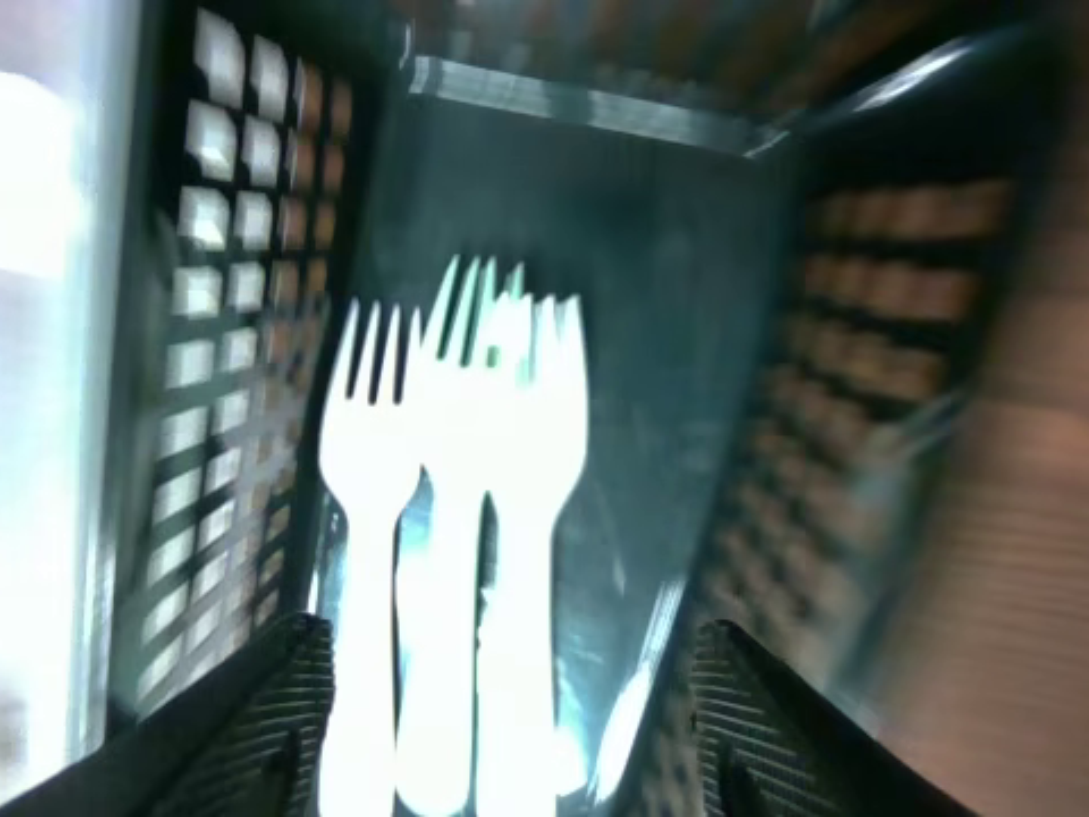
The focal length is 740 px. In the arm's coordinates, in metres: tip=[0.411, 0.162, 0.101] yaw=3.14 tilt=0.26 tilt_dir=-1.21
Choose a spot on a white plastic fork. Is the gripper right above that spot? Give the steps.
White plastic fork: at (457, 430)
Going straight down, the gripper lands at: (548, 460)
Gap right in the picture: about -0.025 m
Gap up in the picture: about 0.008 m
Picture right, in the arm's axes = (cos(yaw), sin(yaw)) = (cos(3.14), sin(3.14)) = (-1.000, 0.002)
Picture up, in the arm's axes = (-sin(yaw), cos(yaw)) = (-0.002, -1.000)
Move = gap right * picture right + gap up * picture up = -0.025 * (-1.000, 0.002) + 0.008 * (-0.002, -1.000) = (0.025, -0.008) m
Goal = tip + move = (0.411, 0.162) + (0.025, -0.008) = (0.436, 0.154) m
Length of the move = sqrt(0.025^2 + (-0.008)^2) = 0.026 m
Lined up (within 0.02 m)? 0.026 >= 0.02, so no
